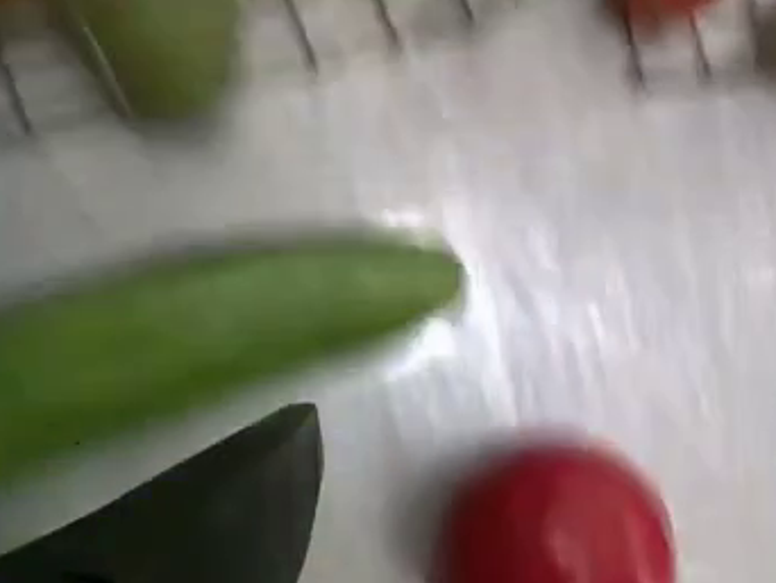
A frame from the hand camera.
### If this image were projected onto a thin translucent screen, which side of the round red fruit at (552, 554) would the cucumber at (125, 364) seem to be on, right or left, to someone standing behind the screen? Format: JSON
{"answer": "right"}

### Sliding the round red fruit at (552, 554) straight sideways out of the frame, which way is the longer trip, left or right? Format: JSON
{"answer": "left"}

### Reading the photo as a north-up map, which of the cucumber at (125, 364) or the round red fruit at (552, 554) would you reach first when walking in from its southern edge? Format: JSON
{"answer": "the round red fruit"}

